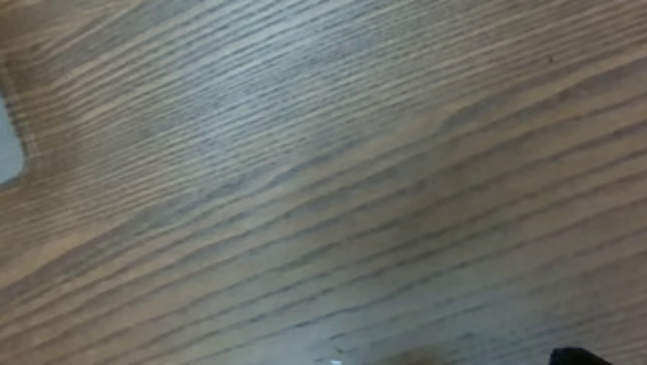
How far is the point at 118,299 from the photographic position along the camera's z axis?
293 millimetres

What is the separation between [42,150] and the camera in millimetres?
281

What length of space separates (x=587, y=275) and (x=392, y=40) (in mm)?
130

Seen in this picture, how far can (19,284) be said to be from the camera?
0.965 feet

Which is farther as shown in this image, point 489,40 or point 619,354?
point 619,354

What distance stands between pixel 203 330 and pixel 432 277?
0.11m

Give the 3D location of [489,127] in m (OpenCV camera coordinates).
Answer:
(0.069, -0.024, 0.271)

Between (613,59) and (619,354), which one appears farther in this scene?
(619,354)

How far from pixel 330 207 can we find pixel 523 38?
4.23 inches

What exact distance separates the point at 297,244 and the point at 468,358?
0.09 metres

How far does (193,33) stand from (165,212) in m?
0.08

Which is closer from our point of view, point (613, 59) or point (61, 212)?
point (613, 59)

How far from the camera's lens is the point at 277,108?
0.895ft

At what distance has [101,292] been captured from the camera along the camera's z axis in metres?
0.29

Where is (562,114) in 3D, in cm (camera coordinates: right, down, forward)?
(9.8, -2.9, 26.8)

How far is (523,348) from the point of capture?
0.940 feet

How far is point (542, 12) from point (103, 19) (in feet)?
0.62

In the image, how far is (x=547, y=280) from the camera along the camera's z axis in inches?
11.06

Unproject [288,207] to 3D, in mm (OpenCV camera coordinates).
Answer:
(-17, 11, 280)

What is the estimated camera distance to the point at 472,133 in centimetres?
27.1

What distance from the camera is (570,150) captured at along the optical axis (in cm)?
27.1
